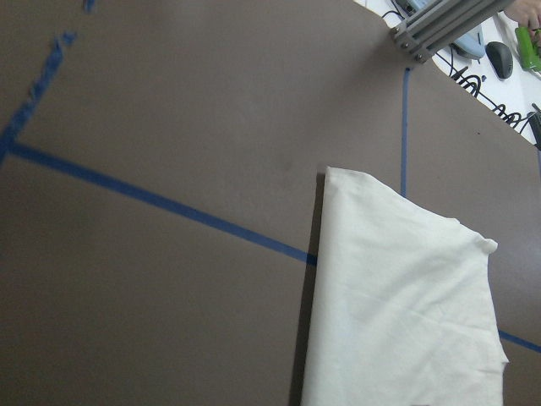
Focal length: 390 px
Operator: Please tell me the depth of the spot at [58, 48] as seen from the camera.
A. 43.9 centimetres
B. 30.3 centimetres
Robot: B
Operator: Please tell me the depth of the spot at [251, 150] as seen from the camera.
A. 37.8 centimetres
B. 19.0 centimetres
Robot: A
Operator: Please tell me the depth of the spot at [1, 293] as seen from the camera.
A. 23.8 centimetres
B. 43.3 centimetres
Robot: A
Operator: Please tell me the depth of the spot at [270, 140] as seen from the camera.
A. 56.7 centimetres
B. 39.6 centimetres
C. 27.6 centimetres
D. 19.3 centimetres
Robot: B
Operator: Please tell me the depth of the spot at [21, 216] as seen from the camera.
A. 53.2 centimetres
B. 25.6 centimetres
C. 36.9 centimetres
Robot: B
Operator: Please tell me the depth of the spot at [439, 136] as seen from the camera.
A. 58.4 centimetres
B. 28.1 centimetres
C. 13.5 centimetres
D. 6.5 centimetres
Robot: A
